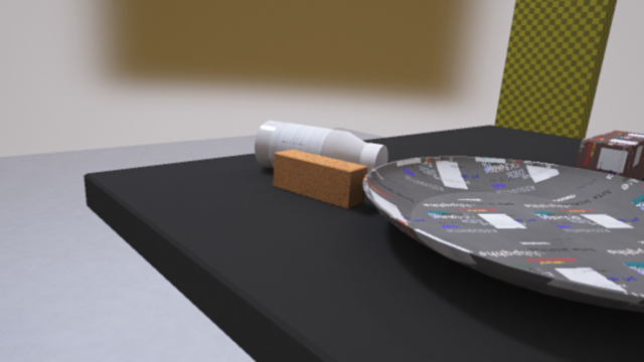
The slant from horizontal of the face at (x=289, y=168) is 90°.
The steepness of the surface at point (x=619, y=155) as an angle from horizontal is 90°.
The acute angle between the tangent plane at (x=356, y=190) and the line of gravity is 0°.
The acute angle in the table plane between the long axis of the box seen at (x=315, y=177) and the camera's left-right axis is 38°.
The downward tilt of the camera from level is 16°.
